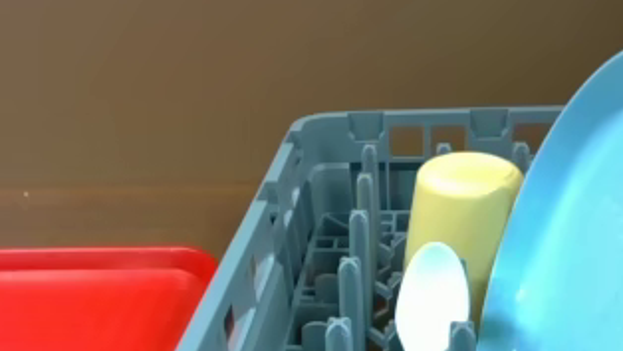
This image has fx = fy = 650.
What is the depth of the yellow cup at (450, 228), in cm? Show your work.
True size ~ 4.6 cm
Edge pixels: (410, 216), (499, 244)
Size in pixels = sqrt((499 - 410)**2 + (244 - 216)**2) = 93 px
Distance from the camera = focal length * true size / size in pixels = 650 * 4.6 / 93 = 32.2 cm
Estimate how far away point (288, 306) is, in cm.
38.8
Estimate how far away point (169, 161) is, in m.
0.654
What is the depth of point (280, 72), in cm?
60.1
